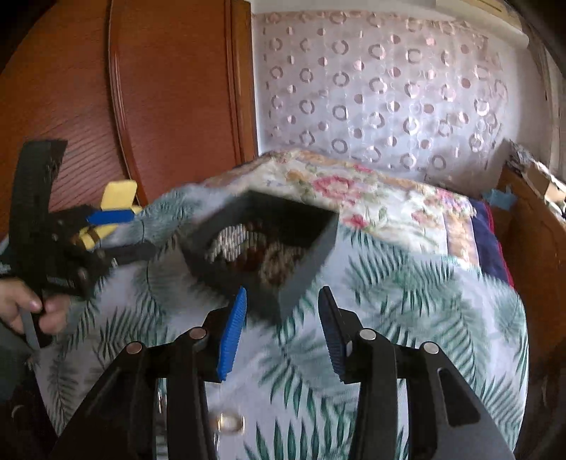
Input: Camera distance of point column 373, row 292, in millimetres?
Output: Roughly 213mm
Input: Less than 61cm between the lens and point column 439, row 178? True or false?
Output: False
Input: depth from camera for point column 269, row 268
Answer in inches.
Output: Roughly 9.0in
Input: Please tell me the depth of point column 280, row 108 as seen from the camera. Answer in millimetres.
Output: Roughly 1906mm
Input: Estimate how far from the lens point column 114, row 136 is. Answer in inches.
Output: Roughly 24.4in
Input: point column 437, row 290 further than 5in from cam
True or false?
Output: True
